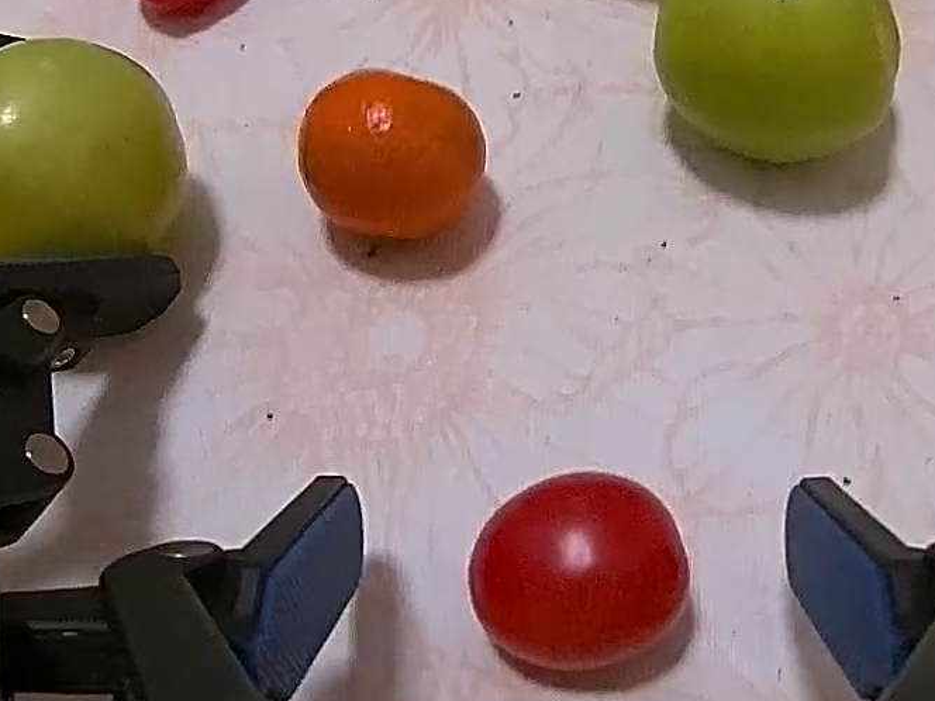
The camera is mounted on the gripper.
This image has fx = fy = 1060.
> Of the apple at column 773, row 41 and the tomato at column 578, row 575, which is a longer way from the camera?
the apple
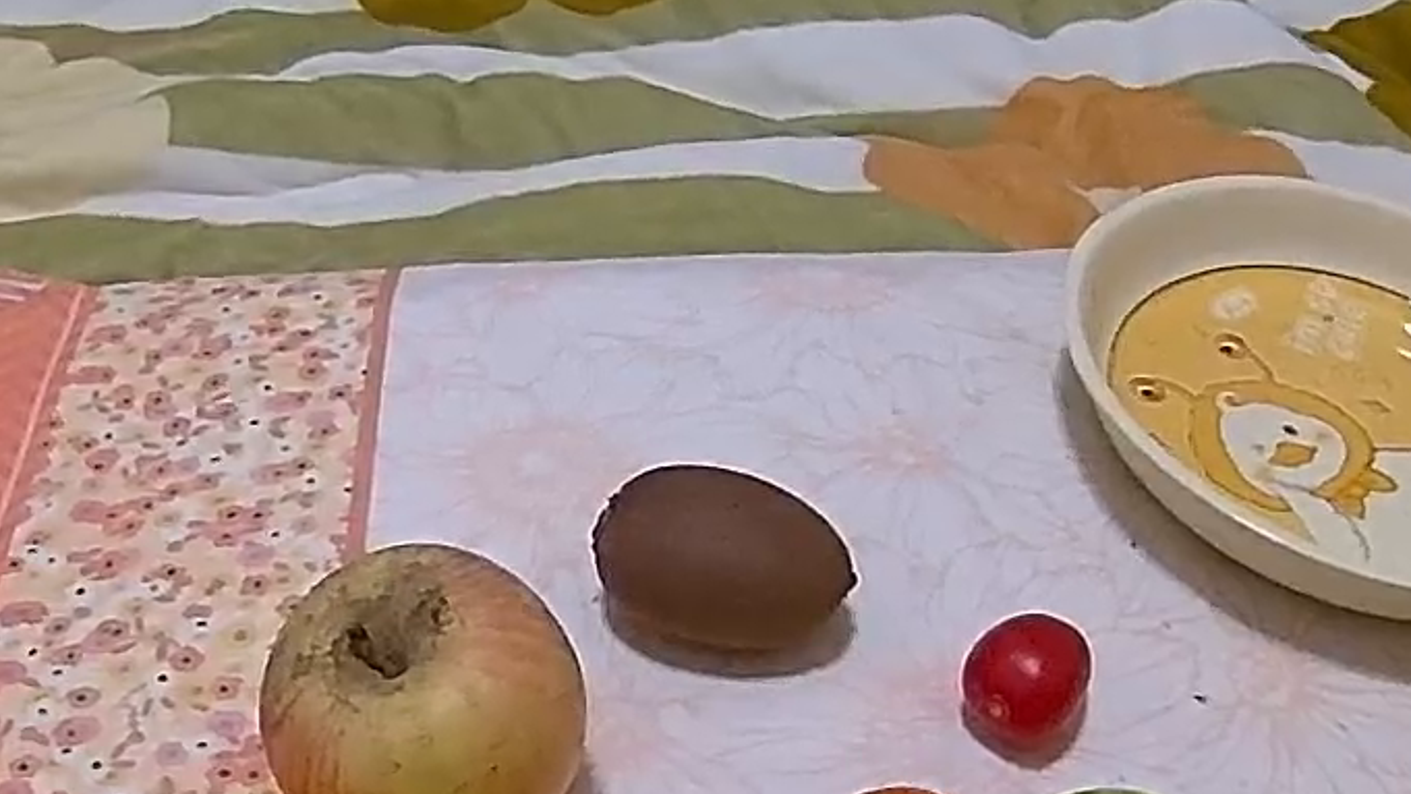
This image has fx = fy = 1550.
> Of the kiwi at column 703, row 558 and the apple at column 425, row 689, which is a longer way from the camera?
the kiwi
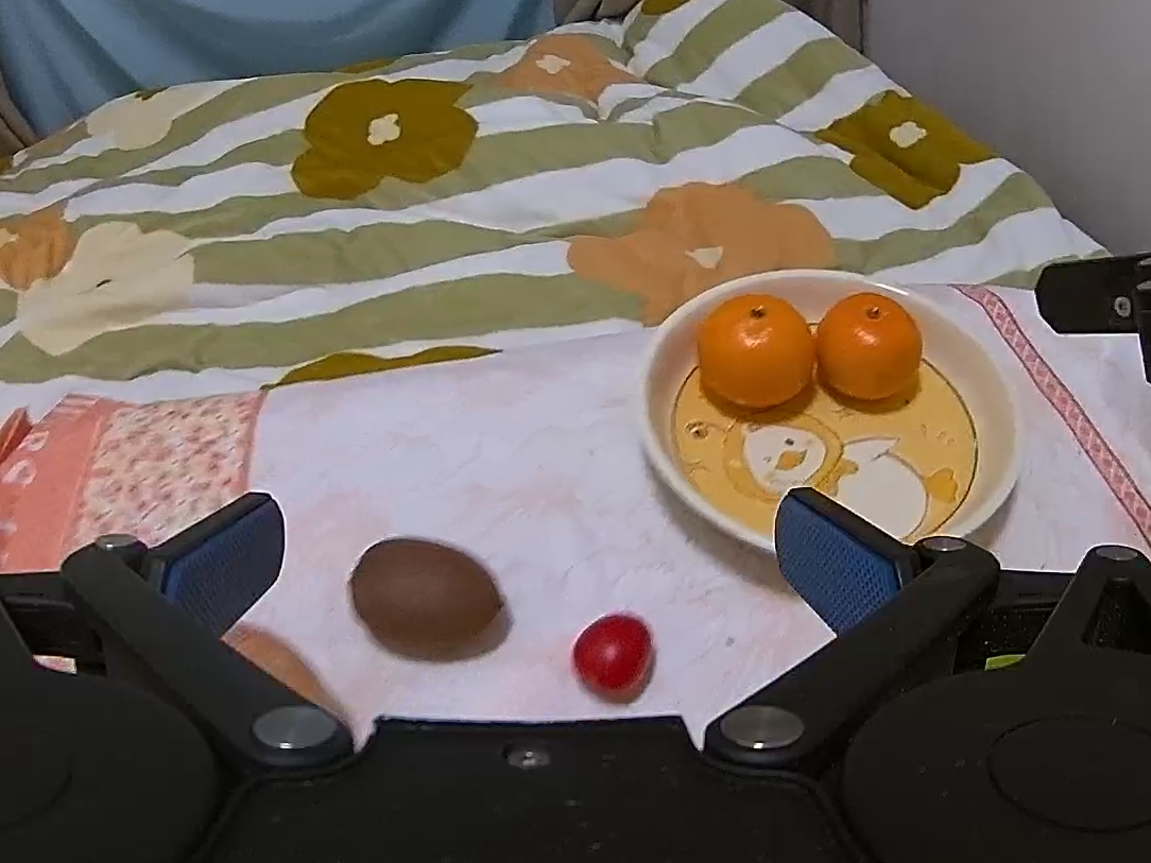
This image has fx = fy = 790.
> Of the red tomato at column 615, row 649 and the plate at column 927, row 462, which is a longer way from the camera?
the plate
